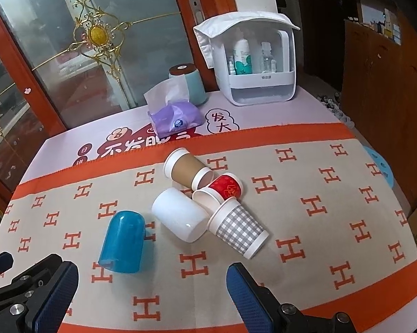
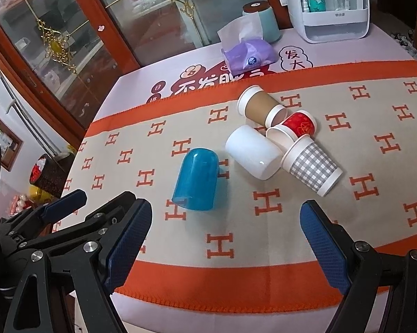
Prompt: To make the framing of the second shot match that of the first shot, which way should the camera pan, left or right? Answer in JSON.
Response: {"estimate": "right"}

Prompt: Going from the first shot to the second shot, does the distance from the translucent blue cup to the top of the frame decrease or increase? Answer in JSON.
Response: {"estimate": "decrease"}

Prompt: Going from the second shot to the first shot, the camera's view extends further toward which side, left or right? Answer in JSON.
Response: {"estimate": "right"}

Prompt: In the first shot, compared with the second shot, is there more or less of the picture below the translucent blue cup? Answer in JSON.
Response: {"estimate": "less"}

